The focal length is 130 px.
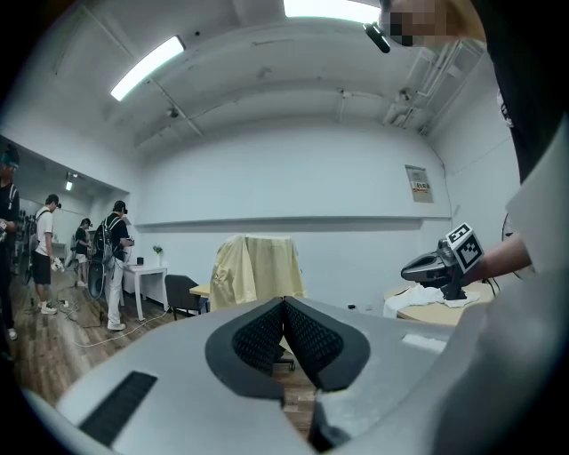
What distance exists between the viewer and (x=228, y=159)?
1736mm

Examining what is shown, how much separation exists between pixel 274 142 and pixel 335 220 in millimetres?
1327

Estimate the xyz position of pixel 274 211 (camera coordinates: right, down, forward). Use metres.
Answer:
(-0.116, -0.184, 1.551)

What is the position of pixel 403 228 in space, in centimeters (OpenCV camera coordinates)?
(148.2, 1.4, 135.3)

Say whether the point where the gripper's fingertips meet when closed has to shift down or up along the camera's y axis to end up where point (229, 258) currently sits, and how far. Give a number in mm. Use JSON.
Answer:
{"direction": "down", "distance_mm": 96}

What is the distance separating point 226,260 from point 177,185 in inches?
83.14

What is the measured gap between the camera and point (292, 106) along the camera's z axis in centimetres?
153.1

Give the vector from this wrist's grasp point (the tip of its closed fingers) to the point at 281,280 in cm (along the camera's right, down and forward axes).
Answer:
(-2.1, 19.7, 50.2)

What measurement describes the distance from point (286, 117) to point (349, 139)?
98.7 cm

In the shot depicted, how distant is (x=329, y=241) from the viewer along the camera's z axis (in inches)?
58.26

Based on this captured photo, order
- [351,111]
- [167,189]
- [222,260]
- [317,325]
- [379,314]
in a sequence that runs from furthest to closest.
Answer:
[167,189] → [351,111] → [379,314] → [222,260] → [317,325]

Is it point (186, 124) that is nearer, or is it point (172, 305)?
point (172, 305)

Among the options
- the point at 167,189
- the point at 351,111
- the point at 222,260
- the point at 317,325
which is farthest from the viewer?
the point at 167,189

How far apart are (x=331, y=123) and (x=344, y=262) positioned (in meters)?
1.90

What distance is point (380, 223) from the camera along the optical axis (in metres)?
1.41

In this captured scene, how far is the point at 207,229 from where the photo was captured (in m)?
1.75

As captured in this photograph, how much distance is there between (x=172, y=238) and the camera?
6.050 feet

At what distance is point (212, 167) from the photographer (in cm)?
176.0

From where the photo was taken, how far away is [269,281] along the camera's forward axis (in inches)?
23.55

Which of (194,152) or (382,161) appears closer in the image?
(382,161)

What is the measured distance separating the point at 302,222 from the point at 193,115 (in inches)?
90.37

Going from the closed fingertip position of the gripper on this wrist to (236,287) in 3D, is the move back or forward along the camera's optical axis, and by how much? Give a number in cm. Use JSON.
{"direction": "forward", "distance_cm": 45.4}

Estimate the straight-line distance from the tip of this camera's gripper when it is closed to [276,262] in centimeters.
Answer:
53.1

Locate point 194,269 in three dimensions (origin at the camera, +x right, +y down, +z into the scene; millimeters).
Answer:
(-1333, 625, 1729)

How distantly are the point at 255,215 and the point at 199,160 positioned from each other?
4.621 feet

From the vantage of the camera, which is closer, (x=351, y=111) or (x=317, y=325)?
(x=317, y=325)

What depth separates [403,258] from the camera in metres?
1.32
